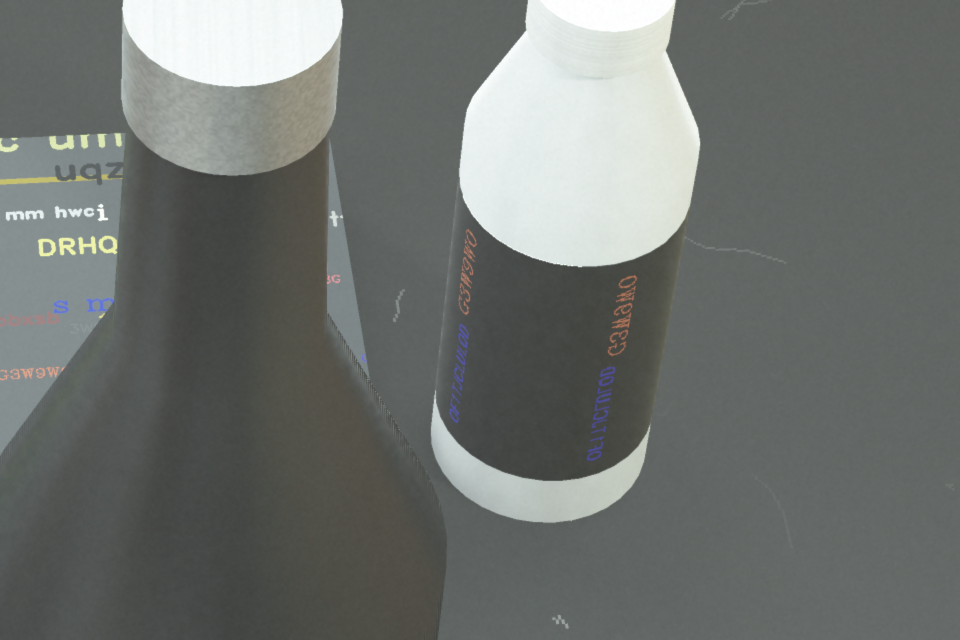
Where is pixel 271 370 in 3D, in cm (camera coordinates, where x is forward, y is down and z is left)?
(52.4, 0.7, 3.0)

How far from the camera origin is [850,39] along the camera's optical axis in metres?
0.941

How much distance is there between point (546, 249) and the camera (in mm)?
757

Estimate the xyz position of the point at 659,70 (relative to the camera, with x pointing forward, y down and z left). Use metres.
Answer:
(0.744, -0.052, -0.037)

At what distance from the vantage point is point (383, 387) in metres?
0.847

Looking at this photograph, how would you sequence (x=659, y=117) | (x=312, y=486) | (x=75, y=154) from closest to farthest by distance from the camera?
(x=312, y=486) < (x=659, y=117) < (x=75, y=154)

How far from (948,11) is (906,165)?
0.061 metres

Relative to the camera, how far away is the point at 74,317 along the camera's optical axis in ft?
2.743

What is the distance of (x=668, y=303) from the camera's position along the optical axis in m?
0.790

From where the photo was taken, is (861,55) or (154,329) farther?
(861,55)

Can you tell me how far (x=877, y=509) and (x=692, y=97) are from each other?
139 mm

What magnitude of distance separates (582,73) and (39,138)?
19.1 cm

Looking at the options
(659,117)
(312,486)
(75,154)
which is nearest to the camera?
(312,486)

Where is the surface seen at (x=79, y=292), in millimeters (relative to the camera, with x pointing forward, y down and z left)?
(841, -6, 94)

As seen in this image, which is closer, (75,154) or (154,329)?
(154,329)

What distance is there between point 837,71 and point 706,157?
5.0 cm

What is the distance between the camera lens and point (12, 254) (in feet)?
2.781

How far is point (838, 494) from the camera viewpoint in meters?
0.836

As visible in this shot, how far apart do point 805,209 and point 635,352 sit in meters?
0.124

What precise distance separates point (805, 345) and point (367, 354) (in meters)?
0.106

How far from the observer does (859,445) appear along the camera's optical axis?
0.847 m

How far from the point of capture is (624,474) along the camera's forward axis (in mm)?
823
